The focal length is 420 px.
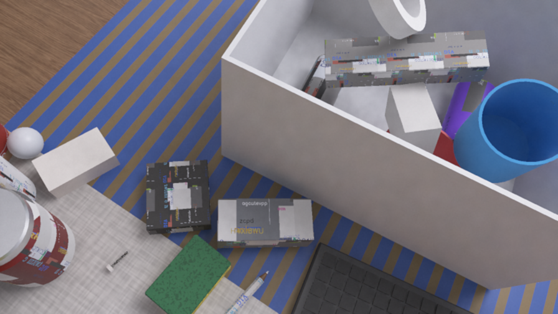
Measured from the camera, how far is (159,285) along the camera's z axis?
18.29 inches

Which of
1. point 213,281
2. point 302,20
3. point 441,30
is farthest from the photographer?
point 302,20

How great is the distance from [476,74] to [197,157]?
36.4 cm

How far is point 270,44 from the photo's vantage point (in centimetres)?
51.3

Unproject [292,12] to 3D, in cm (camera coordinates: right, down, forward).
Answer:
(1.8, -19.0, 54.7)

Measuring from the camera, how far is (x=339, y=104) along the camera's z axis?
0.625m

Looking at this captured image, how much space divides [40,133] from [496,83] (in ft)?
2.175

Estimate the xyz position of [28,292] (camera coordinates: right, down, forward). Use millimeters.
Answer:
(-287, 155, 475)

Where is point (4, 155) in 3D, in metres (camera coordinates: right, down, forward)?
(-0.343, -0.002, 0.519)

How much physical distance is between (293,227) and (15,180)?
1.041 feet

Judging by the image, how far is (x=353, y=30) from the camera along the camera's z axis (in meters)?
0.680

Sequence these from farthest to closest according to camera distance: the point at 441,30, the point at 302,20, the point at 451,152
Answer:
the point at 302,20 → the point at 441,30 → the point at 451,152

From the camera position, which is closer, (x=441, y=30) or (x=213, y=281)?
(x=213, y=281)

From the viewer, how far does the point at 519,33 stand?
55.2 centimetres

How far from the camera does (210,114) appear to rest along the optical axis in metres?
0.594

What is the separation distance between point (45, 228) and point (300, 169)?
27.7cm

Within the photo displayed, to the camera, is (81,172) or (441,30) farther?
(441,30)

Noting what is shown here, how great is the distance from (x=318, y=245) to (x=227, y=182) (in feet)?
0.478

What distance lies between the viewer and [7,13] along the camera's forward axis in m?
1.414

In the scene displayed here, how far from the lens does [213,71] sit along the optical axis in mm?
623

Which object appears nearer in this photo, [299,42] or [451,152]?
[451,152]

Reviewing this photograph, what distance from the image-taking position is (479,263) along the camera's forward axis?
49.1 centimetres
